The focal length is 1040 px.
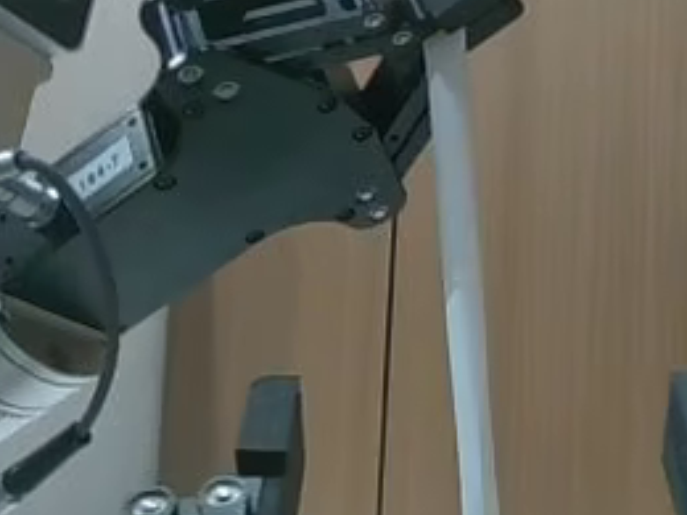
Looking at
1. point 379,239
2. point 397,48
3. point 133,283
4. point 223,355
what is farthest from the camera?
point 223,355

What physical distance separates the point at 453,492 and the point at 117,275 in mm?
397

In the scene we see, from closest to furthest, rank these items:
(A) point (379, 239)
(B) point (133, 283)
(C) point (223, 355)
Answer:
(B) point (133, 283) → (A) point (379, 239) → (C) point (223, 355)

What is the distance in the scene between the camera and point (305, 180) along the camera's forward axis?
25.9 cm

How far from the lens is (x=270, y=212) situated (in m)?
0.265

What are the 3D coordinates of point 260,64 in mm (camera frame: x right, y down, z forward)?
(-18, -44, 233)

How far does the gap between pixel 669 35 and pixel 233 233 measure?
0.315 m

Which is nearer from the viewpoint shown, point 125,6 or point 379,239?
point 379,239

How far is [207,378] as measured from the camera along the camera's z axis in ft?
3.011

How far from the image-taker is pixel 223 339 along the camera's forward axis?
897 mm

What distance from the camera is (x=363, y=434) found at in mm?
713

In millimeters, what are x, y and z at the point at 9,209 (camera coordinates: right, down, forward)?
(-84, -12, 269)

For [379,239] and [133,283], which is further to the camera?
[379,239]

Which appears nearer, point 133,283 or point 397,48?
point 397,48

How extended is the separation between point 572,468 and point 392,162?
331 mm

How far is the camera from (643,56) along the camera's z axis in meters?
0.512

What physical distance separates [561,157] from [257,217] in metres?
0.328

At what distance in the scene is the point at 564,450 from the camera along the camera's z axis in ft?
1.808

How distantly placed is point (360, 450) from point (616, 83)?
0.318 m

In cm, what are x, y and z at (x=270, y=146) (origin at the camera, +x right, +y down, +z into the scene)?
(-1.7, -2.7, 24.9)

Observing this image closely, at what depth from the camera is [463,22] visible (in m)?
0.236

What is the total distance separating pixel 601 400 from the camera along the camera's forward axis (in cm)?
52.8
